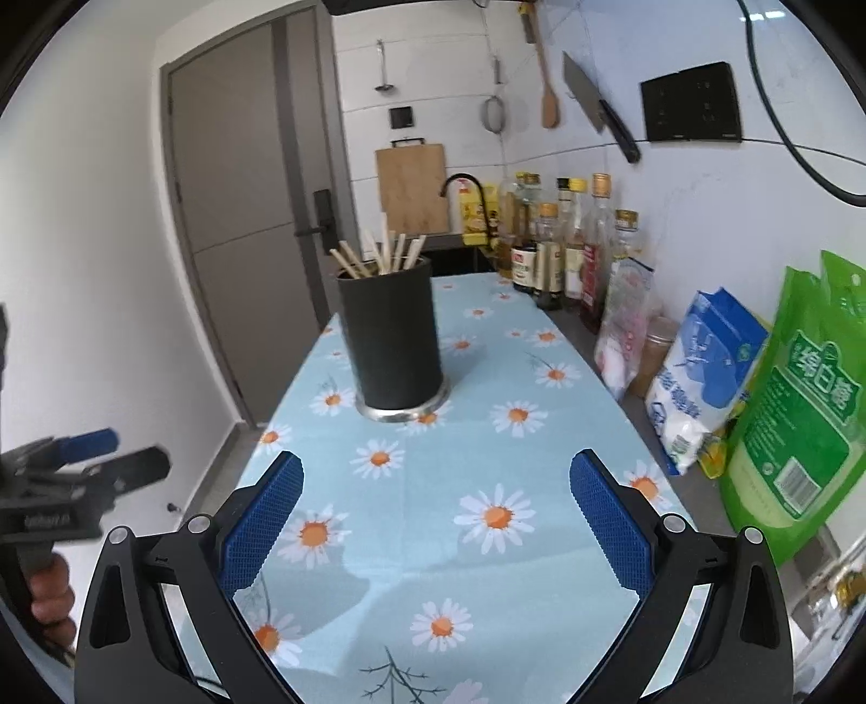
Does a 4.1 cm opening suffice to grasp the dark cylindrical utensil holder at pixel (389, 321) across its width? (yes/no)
No.
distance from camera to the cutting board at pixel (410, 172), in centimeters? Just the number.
111.9
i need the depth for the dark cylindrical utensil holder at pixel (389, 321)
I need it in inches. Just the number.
12.8
